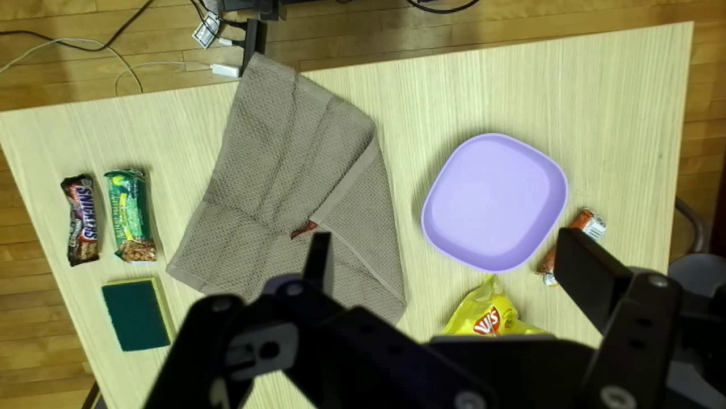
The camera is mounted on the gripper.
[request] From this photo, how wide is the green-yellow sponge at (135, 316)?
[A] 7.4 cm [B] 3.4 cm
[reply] A
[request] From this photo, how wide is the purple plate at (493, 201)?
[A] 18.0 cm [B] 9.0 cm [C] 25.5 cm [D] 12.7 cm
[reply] A
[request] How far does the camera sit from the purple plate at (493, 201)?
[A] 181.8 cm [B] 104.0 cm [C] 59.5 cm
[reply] C
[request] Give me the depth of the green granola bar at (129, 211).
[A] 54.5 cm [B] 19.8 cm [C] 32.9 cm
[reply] A
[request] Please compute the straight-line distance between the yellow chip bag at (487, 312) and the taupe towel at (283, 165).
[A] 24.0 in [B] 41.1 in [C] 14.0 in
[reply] C
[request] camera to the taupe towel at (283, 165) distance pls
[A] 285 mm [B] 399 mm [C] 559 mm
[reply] C
